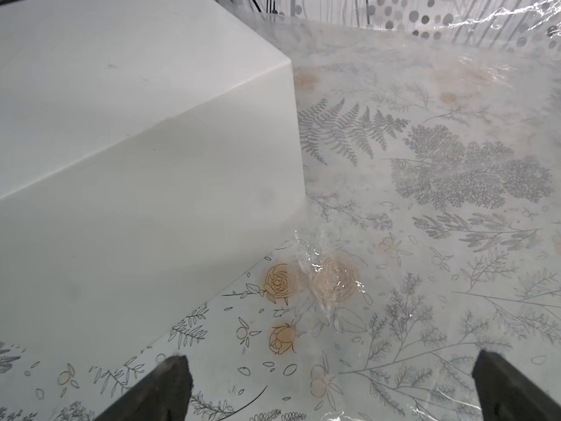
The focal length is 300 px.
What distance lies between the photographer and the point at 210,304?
9.37 inches

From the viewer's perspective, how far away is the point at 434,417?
17.7cm

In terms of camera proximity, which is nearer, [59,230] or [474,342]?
[59,230]

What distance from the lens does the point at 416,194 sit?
0.258m

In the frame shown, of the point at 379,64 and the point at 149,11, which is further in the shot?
the point at 379,64

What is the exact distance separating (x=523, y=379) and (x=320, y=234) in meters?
0.185

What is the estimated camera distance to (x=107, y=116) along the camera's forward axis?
0.132 meters

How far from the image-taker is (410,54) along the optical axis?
370 millimetres

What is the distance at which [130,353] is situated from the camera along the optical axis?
0.737 feet

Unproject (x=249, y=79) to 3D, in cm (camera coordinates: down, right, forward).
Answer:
(-5.6, -1.3, 13.6)

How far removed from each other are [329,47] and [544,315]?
373mm

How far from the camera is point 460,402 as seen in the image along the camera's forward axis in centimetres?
17.8

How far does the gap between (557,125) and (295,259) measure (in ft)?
1.026

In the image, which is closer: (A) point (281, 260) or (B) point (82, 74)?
(B) point (82, 74)

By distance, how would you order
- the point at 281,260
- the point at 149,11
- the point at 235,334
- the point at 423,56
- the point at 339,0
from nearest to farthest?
the point at 149,11
the point at 235,334
the point at 281,260
the point at 423,56
the point at 339,0

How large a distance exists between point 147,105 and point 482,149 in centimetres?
29.7

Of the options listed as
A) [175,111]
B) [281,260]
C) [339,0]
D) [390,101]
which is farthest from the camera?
[339,0]

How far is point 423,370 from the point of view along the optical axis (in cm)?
19.1

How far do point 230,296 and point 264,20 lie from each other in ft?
1.339

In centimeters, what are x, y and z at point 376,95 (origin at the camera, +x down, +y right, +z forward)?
(-12.8, 11.6, 33.5)

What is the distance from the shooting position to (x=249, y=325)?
0.740 feet

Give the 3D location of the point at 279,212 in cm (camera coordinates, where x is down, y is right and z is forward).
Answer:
(0.1, 0.1, 22.1)

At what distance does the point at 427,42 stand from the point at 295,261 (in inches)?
13.79
